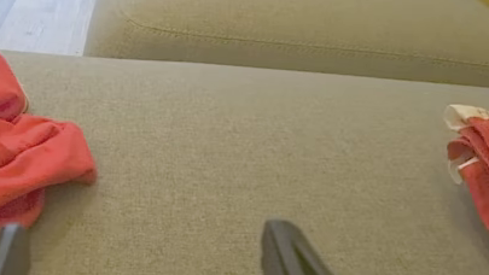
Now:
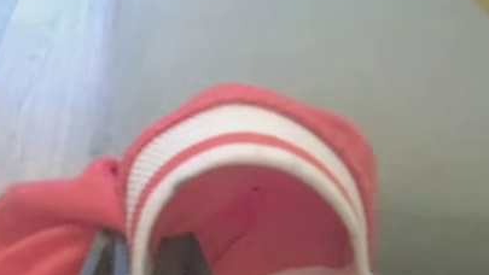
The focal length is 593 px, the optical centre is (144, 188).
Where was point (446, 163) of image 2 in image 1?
[344, 12]
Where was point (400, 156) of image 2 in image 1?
[306, 7]
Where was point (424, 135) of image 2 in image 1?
out of view
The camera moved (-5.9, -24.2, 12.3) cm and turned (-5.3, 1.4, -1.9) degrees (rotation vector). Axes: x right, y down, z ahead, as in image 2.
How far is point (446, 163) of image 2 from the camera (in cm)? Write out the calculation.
In image 1: (344, 12)
Lens distortion: small
Without the rotation = (344, 12) rotated by (5.3, -1.4, 1.9) degrees = (341, -41)
Shift in y = -41 - 163 = -204 px
Pixels from centre = -41 - 188 = -229 px
Depth = (focal length * move down - pixels from centre * move ahead) / shift = (593 * (-24.2) - (-229) * 12.3) / (-204) = (-14350.6 - (-2816.7)) / (-204) = -11533.9 / (-204) = 56.5 cm
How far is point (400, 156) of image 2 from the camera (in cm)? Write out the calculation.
In image 1: (306, 7)
Lens distortion: small
Without the rotation = (306, 7) rotated by (5.3, -1.4, 1.9) degrees = (303, -48)
Shift in y = -48 - 156 = -204 px
Pixels from centre = -48 - 188 = -236 px
Depth = (focal length * move down - pixels from centre * move ahead) / shift = (593 * (-24.2) - (-236) * 12.3) / (-204) = (-14350.6 - (-2902.8)) / (-204) = -11447.8 / (-204) = 56.1 cm
